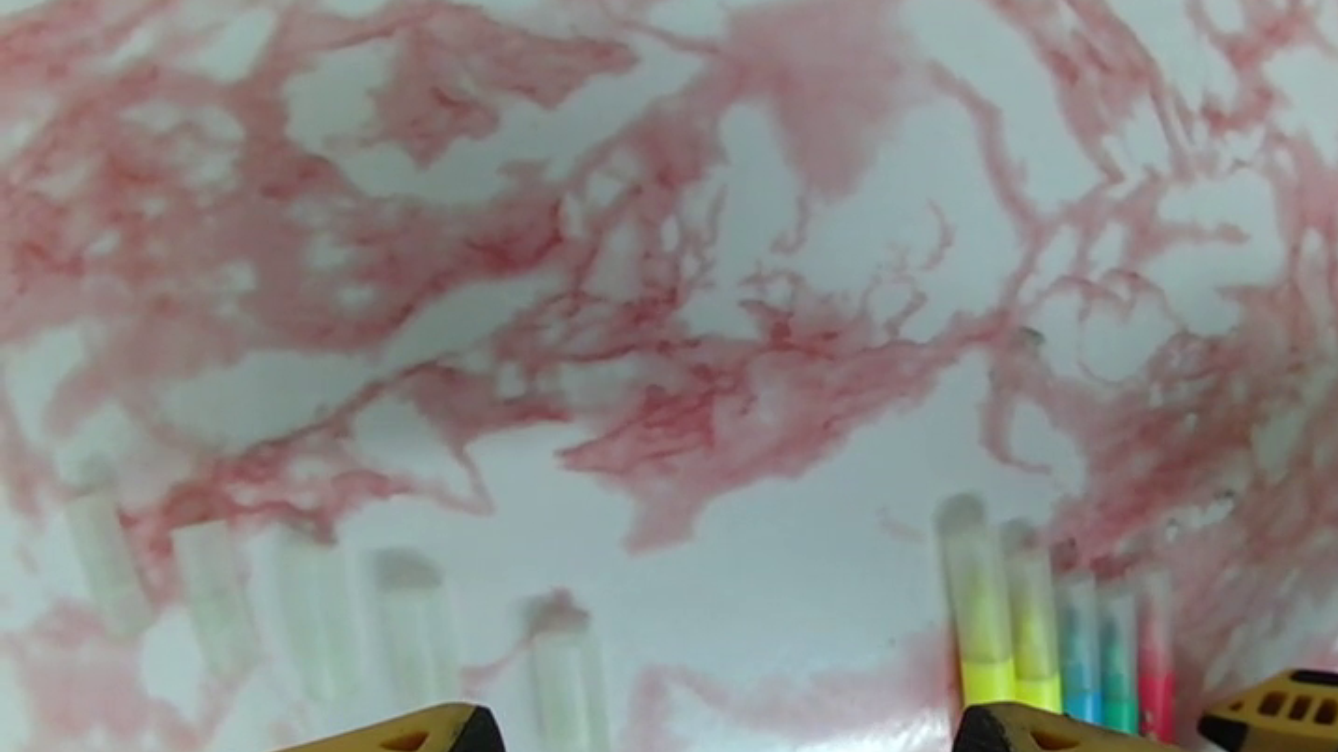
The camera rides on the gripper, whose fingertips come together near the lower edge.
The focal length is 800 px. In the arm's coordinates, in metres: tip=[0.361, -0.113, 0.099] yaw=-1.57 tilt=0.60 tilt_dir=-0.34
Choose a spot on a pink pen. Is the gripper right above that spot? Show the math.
Pink pen: at (1157, 657)
Going straight down, the gripper lands at: (647, 594)
Offset right in the picture ≈ 0.156 m
Offset up in the picture ≈ -0.035 m
Picture right, in the arm's axes = (cos(yaw), sin(yaw)) = (cos(-1.57), sin(-1.57)) = (0.001, -1.000)
Picture up, in the arm's axes = (-sin(yaw), cos(yaw)) = (1.000, 0.001)
Move = offset right × picture right + offset up × picture up = 0.156 × (0.001, -1.000) + (-0.035) × (1.000, 0.001) = (-0.035, -0.156) m
Target = tip + move = (0.361, -0.113) + (-0.035, -0.156) = (0.326, -0.269) m
Distance to move = √((-0.035)² + (-0.156)²) = 0.160 m
Lined up (within 0.02 m)? 0.160 ≥ 0.02, so no
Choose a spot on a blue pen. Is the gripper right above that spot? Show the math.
Blue pen: at (1075, 586)
Going straight down, the gripper lands at: (647, 594)
Offset right in the picture ≈ 0.119 m
Offset up in the picture ≈ -0.006 m
Picture right, in the arm's axes = (cos(yaw), sin(yaw)) = (cos(-1.57), sin(-1.57)) = (0.001, -1.000)
Picture up, in the arm's axes = (-sin(yaw), cos(yaw)) = (1.000, 0.001)
Move = offset right × picture right + offset up × picture up = 0.119 × (0.001, -1.000) + (-0.006) × (1.000, 0.001) = (-0.006, -0.119) m
Target = tip + move = (0.361, -0.113) + (-0.006, -0.119) = (0.355, -0.232) m
Distance to move = √((-0.006)² + (-0.119)²) = 0.119 m
Lined up (within 0.02 m)? 0.119 ≥ 0.02, so no
